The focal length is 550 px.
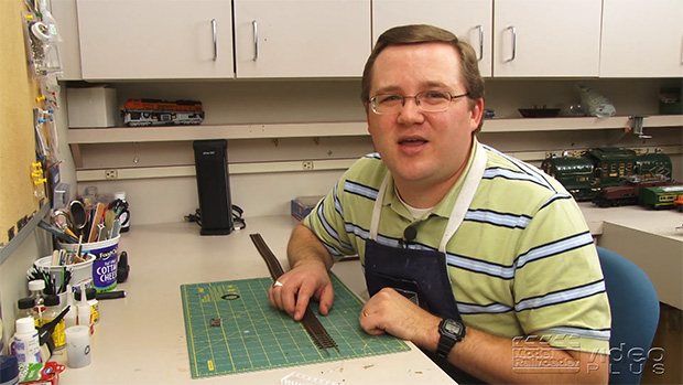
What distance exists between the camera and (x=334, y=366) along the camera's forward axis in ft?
3.29

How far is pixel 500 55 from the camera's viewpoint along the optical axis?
2.31 meters

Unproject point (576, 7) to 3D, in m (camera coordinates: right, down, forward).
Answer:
(1.01, -0.80, 2.37)

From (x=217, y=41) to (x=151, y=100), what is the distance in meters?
0.40

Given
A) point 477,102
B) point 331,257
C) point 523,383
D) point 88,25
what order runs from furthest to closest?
1. point 88,25
2. point 331,257
3. point 477,102
4. point 523,383

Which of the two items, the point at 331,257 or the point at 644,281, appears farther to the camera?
the point at 331,257

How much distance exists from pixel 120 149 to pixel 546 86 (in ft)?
6.80

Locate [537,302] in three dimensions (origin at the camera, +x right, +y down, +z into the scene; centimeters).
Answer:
(39, 22, 109)

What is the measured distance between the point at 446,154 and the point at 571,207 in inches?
11.0

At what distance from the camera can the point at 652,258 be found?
6.51ft

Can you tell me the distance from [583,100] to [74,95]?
2321mm

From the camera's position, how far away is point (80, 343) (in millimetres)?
1025

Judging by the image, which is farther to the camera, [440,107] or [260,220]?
[260,220]

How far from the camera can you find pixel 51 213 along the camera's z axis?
1.52 metres

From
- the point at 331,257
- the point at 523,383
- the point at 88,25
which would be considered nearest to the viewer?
the point at 523,383

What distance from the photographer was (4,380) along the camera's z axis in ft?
2.70

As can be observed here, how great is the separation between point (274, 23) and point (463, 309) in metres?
1.34

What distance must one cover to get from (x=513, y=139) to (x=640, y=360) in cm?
169

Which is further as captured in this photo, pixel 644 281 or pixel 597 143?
pixel 597 143

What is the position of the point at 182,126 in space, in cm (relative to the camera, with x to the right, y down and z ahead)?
(-65, -27, 223)

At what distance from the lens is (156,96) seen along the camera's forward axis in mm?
2340

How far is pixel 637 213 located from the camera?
7.66ft

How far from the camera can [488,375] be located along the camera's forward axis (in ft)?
3.62
